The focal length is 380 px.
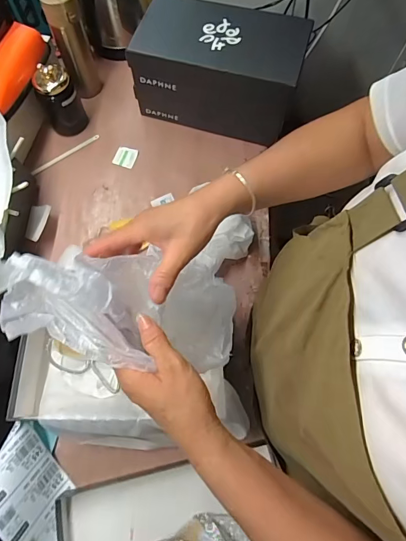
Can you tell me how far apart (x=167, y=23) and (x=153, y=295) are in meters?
0.518

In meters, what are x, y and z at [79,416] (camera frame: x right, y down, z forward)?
(-0.165, 0.186, 0.529)

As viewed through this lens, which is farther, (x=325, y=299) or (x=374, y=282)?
(x=325, y=299)

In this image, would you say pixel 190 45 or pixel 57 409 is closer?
pixel 57 409

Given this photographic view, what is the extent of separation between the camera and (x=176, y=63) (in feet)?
1.963

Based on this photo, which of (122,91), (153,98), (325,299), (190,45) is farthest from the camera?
(122,91)

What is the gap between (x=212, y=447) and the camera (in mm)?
340

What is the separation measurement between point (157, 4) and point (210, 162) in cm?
30.8

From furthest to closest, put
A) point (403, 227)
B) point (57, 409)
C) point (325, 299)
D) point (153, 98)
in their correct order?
point (153, 98), point (57, 409), point (325, 299), point (403, 227)

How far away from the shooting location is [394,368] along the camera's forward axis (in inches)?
10.08

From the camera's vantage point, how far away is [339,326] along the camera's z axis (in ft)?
0.992

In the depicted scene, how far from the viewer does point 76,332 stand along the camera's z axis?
0.345 meters

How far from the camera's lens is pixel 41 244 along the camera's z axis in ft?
2.224

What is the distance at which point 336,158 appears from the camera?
39.7 cm

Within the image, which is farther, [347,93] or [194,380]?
[347,93]

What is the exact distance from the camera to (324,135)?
389 millimetres

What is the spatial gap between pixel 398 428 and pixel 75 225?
1.971ft

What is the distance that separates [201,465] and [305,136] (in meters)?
0.324

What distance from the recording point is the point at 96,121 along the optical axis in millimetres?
748

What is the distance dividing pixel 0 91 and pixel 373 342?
66.5 centimetres

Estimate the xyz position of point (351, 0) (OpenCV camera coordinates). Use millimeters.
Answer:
(292, -530, 676)

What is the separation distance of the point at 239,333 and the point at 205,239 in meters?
0.330

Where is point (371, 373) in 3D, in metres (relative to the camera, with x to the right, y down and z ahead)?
(0.107, 0.062, 0.269)
